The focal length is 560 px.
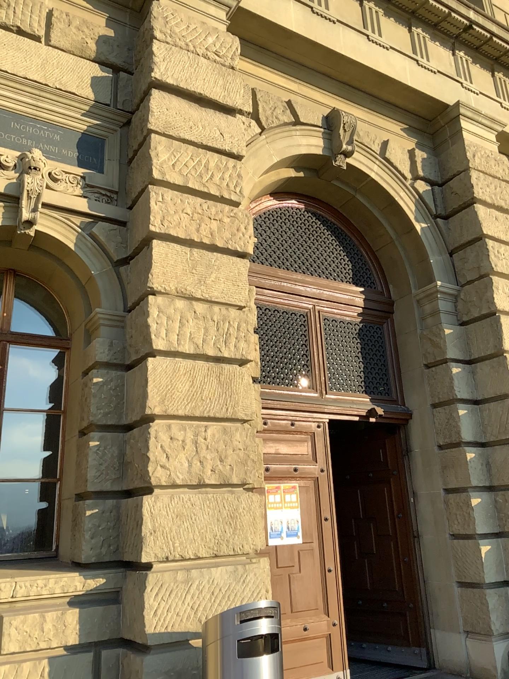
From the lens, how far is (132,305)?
4617 millimetres

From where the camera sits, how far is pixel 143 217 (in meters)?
4.77

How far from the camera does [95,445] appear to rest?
4457mm

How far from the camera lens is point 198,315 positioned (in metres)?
4.67

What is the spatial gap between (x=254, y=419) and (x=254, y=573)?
116cm

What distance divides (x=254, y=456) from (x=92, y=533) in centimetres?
134

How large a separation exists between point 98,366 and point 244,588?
6.98ft

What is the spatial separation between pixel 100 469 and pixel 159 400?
722 mm

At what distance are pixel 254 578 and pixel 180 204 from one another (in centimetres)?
309

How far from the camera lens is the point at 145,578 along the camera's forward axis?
383 centimetres

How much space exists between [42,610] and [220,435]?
5.61 ft

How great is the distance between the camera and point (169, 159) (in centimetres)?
494

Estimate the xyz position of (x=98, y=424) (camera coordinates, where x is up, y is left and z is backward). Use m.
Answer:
(-0.74, 1.25, -4.56)

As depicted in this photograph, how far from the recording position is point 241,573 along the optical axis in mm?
4199

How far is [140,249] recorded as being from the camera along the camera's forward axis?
15.6ft

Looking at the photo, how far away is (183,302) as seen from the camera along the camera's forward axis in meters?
4.62

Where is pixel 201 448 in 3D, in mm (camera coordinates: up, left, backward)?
(-891, 399, -4340)

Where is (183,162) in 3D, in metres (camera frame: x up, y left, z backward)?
(1.51, 0.62, -4.99)
